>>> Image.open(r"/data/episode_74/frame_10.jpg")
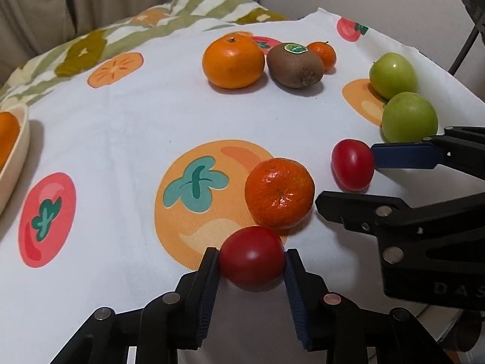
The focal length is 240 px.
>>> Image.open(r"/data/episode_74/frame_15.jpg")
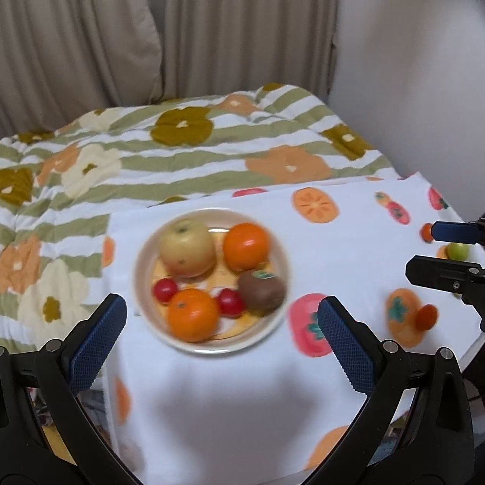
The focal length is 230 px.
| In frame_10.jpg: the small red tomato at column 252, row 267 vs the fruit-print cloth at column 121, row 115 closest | The small red tomato |
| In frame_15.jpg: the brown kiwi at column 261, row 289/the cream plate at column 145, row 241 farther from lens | The cream plate |
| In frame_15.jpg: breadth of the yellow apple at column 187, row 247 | 6.9 centimetres |
